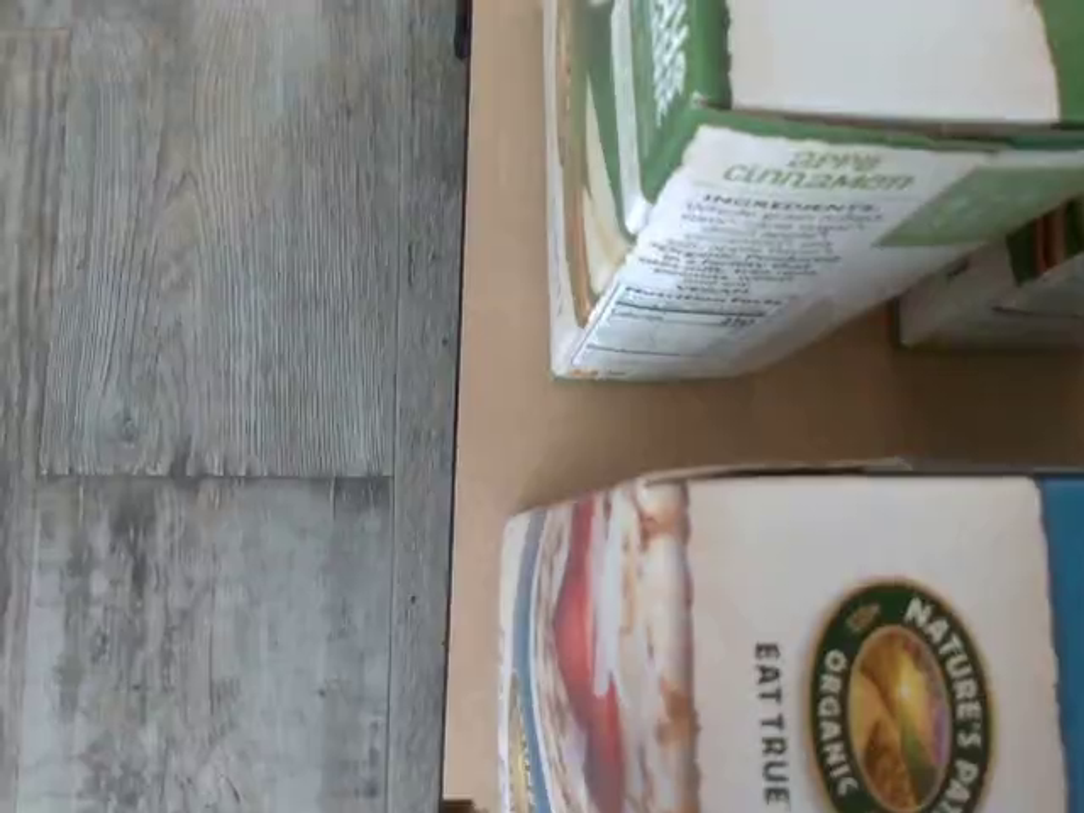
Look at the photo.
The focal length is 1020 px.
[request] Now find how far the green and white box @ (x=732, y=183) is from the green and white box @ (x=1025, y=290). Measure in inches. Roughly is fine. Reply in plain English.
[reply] distance from the green and white box @ (x=1025, y=290) to the green and white box @ (x=732, y=183) is roughly 6 inches
